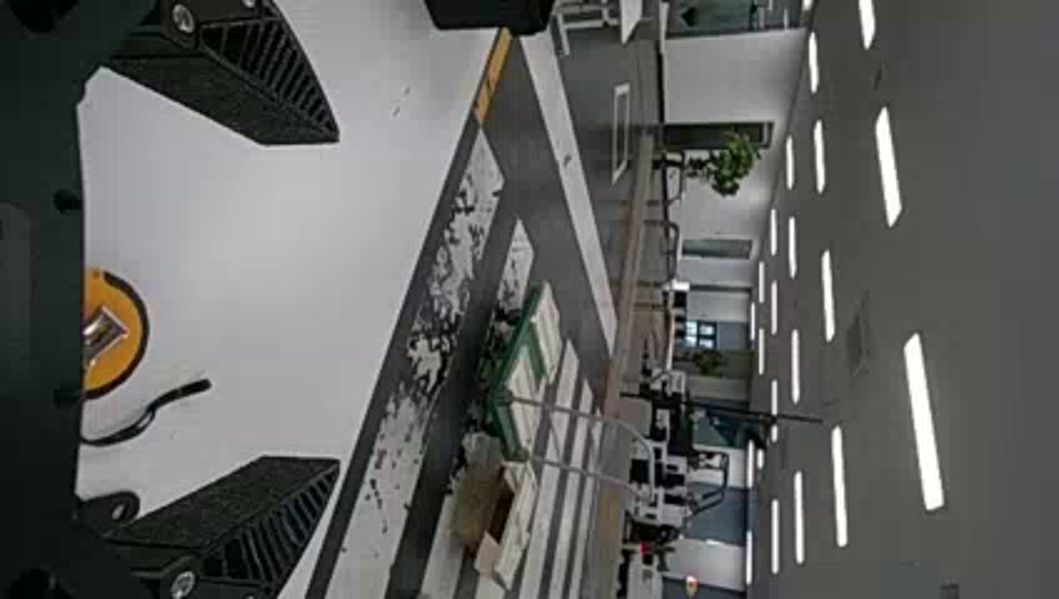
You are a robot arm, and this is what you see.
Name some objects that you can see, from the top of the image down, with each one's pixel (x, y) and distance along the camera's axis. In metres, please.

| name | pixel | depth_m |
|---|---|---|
| green potted plant | [725, 168] | 8.547 |
| yellow tape measure | [116, 320] | 0.298 |
| green potted plant | [713, 363] | 13.282 |
| black curved strap | [196, 388] | 0.380 |

